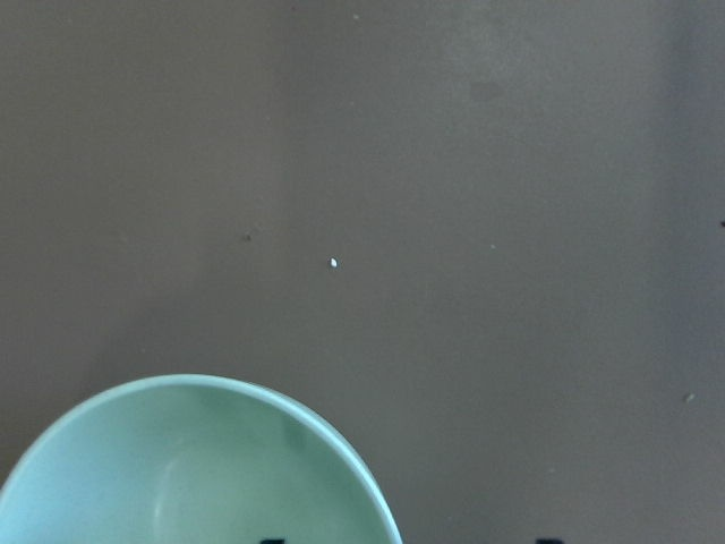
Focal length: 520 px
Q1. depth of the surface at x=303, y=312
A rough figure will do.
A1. 22 cm.

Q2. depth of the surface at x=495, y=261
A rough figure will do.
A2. 21 cm.

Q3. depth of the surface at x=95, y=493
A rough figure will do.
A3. 19 cm.

